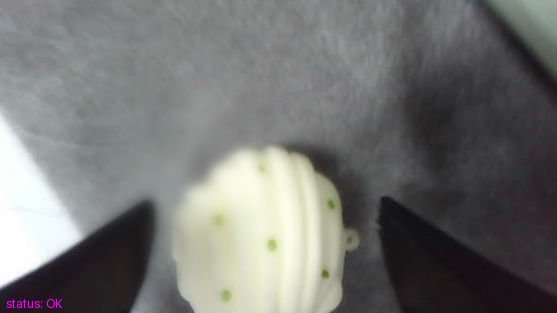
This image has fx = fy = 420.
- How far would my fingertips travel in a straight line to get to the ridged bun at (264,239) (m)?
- The ridged bun at (264,239) is 0.010 m away.
